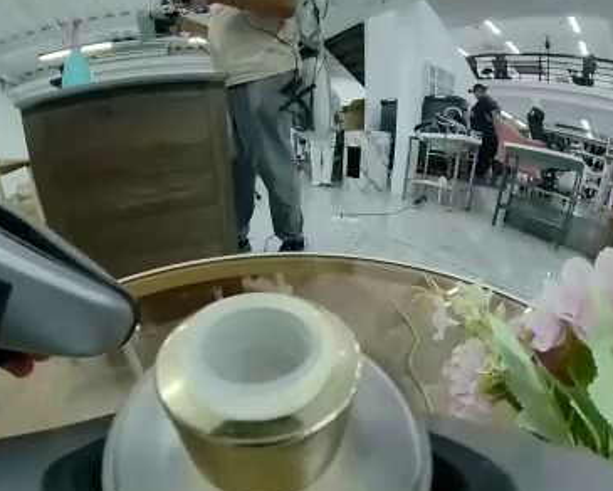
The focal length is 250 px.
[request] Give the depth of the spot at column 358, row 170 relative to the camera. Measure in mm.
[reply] The depth is 3341 mm.
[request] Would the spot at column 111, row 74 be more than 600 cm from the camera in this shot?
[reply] no
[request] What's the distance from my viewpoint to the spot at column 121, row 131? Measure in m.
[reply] It's roughly 0.457 m from the lens.
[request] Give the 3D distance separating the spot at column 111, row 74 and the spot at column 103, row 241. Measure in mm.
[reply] Approximately 5395 mm.
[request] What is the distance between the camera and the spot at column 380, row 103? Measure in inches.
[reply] About 141.0 in.
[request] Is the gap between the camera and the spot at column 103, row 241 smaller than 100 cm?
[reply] yes
